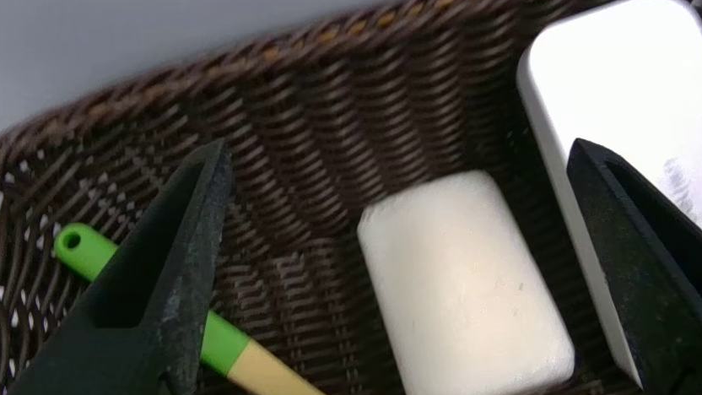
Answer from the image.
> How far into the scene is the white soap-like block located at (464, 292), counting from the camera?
About 20.7 cm
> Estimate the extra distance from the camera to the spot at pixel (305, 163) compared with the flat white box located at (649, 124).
About 4.5 cm
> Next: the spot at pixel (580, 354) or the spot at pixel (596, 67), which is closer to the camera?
The spot at pixel (596, 67)
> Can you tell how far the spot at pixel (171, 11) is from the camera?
About 18.0 cm
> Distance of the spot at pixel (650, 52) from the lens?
About 17.9 cm
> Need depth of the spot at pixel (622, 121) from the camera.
About 17.7 cm
